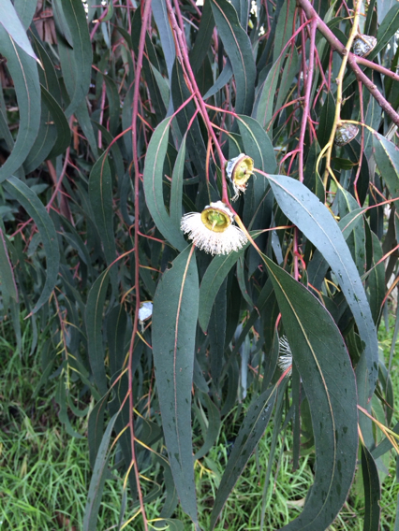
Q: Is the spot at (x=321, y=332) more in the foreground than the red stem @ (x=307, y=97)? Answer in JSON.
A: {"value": true}
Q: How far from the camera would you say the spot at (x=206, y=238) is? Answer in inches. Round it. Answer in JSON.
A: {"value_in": 15}
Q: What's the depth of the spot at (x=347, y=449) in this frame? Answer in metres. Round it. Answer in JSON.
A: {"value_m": 0.31}
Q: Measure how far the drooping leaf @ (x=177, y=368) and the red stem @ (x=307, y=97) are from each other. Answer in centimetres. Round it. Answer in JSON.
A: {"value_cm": 22}
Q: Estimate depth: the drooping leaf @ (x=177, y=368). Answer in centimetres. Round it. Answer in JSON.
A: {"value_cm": 35}
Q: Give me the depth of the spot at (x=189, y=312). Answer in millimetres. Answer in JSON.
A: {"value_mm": 355}
